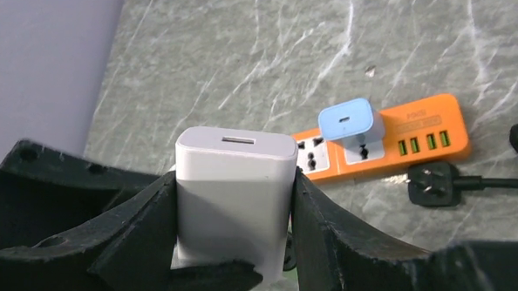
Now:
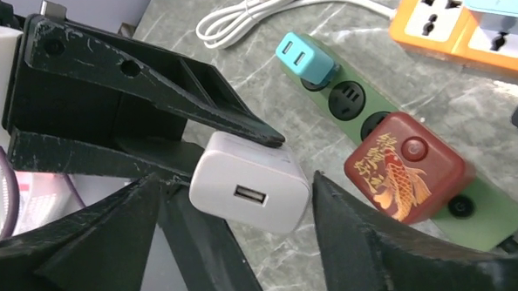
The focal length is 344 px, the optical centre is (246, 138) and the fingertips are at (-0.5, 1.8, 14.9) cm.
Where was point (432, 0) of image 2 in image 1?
[303, 144]
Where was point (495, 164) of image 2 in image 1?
[427, 241]
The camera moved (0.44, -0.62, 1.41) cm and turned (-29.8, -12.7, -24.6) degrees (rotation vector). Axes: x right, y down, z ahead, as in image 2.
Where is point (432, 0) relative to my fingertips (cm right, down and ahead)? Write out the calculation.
Match in image 1: (303, 144)
Lens distortion: small
Without the rotation = (303, 144) rotated by (29.8, 12.7, 24.6) degrees = (431, -3)
Shift in y = -3 - 0 = -3 px, too small to triangulate
Depth by eye ≈ 26.8 cm
Right of the camera ≈ 14.7 cm
Down from the camera ≈ -10.9 cm
From the fingertips = (right, down, depth) - fingertips = (14.7, -10.9, 26.8) - (-0.5, 1.8, 14.9) = (15.2, -12.7, 11.9) cm
Between the fingers? no
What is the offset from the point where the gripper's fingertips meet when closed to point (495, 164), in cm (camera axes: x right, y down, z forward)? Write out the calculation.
Match in image 1: (427, 241)
Lens distortion: small, but there's too little parallax to triangulate reliably
Depth by eye ≈ 25.4 cm
Right of the camera ≈ 18.7 cm
Down from the camera ≈ 2.0 cm
From the fingertips = (right, down, depth) - fingertips = (18.7, 2.0, 25.4) - (-0.5, 1.8, 14.9) = (19.2, 0.2, 10.5) cm
Between the fingers? no
